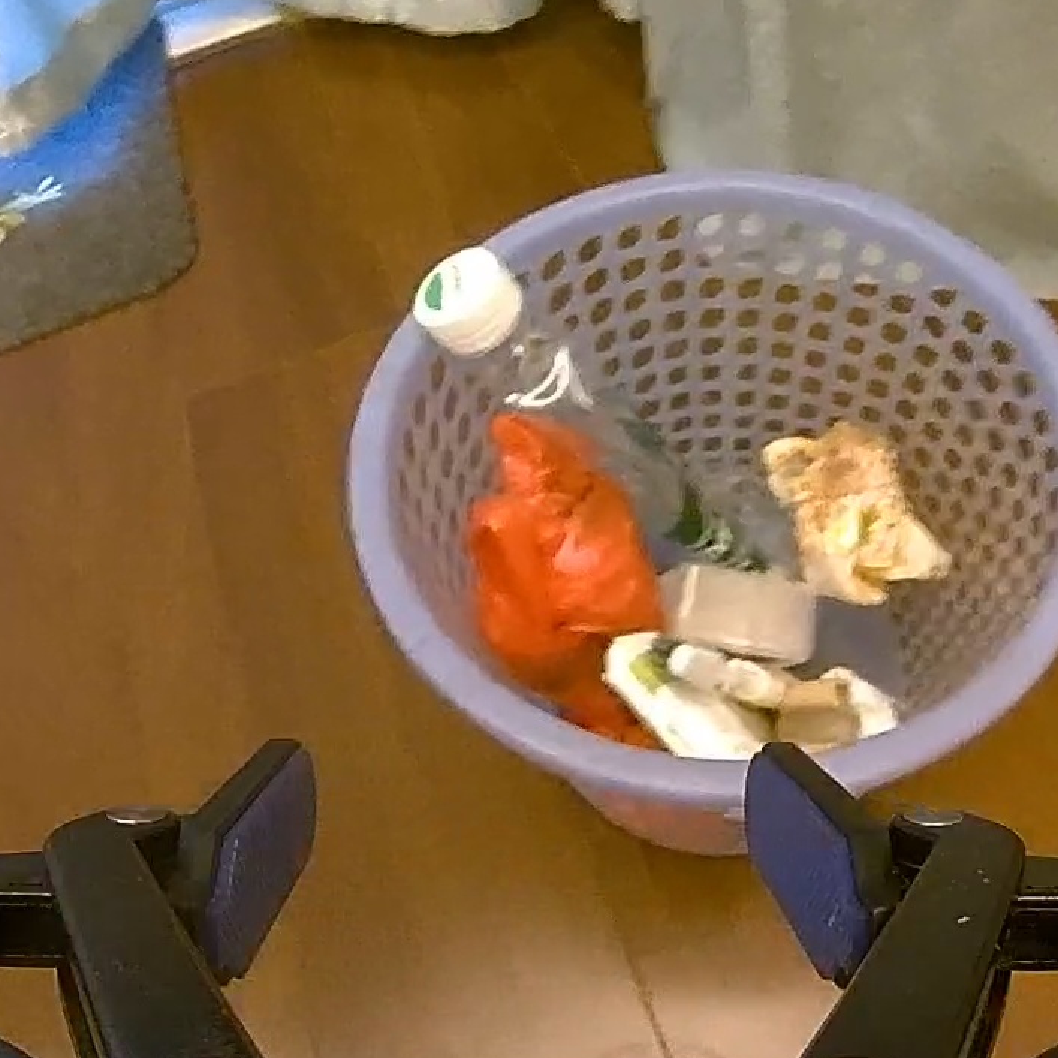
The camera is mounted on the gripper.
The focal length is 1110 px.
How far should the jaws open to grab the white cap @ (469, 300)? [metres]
~0.034m
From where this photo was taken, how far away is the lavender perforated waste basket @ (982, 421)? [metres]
~0.378m
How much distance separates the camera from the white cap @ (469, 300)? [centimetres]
~35.0cm
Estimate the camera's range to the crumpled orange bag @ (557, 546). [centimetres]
~37.5cm
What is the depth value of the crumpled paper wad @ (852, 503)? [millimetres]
~413mm
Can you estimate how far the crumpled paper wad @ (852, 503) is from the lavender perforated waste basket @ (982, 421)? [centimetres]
~6.2cm
